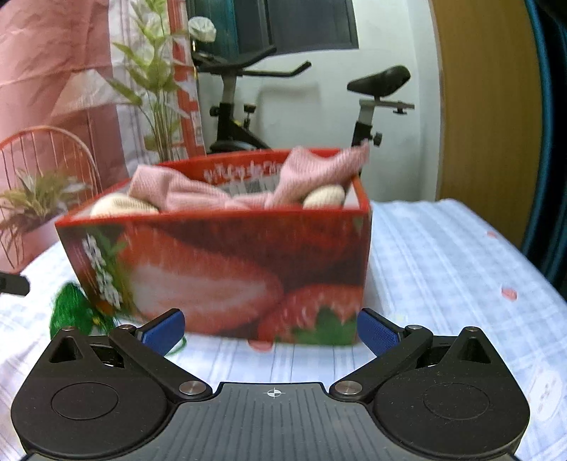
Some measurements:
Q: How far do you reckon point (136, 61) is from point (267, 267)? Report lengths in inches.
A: 34.8 in
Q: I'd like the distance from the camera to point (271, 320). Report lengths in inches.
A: 8.3 in
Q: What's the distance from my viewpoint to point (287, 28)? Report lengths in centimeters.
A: 106.8 cm
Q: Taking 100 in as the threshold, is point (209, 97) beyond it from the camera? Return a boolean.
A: False
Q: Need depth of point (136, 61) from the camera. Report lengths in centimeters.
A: 62.7 cm
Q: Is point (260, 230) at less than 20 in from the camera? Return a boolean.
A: True
